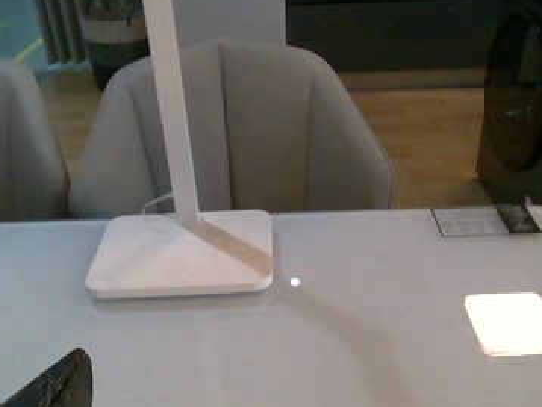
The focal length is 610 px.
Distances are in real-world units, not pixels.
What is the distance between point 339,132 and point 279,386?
514 millimetres

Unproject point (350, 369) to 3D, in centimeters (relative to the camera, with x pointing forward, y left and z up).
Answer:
(60.1, -8.1, -16.9)

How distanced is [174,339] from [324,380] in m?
0.173

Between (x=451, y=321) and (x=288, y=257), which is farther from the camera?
(x=288, y=257)

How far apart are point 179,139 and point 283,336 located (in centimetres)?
27.3

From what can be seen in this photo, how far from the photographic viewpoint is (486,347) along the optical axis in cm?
61.9

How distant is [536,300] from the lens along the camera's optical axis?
2.242 feet

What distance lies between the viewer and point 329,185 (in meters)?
1.021

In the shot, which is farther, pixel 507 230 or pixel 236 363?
pixel 507 230

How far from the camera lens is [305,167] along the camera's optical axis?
104.3cm

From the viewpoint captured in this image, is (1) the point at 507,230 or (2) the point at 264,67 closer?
(1) the point at 507,230

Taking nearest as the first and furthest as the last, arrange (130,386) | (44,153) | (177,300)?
(130,386)
(177,300)
(44,153)

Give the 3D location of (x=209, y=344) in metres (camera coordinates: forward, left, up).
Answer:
(0.645, 0.066, -0.152)

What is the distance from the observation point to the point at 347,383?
58.5 cm

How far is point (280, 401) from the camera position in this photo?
0.569 meters

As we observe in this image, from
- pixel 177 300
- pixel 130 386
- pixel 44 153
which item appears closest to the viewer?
pixel 130 386

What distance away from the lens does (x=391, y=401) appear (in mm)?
563

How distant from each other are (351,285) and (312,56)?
47.1cm

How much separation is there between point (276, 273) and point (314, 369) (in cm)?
17.5

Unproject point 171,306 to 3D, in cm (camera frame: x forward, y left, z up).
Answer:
(70.6, 11.6, -12.1)

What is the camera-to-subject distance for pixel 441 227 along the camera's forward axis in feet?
2.708

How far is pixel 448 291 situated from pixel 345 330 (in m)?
0.143

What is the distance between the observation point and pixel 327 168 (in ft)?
3.340
